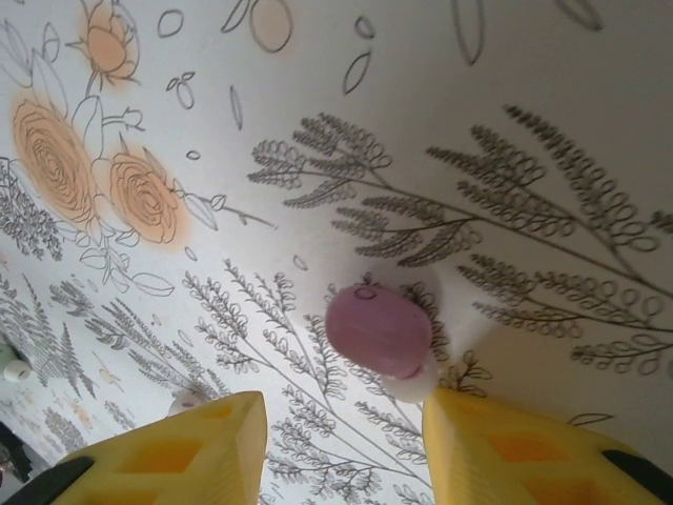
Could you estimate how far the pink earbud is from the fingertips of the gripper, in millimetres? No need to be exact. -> Approx. 25 millimeters.
